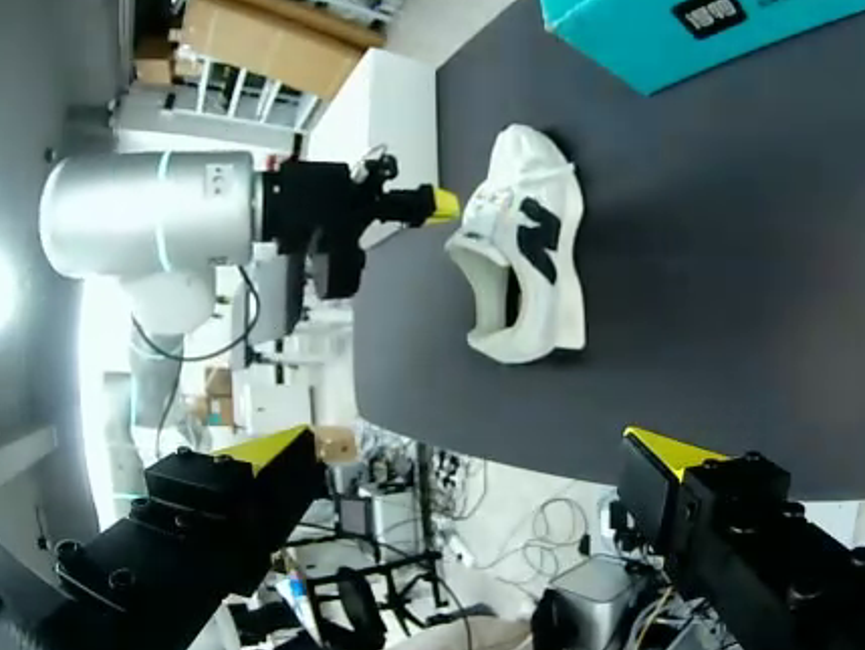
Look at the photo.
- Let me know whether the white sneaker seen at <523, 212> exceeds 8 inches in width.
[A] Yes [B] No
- B
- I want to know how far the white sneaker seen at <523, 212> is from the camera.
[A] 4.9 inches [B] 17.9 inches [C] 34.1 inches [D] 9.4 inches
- B
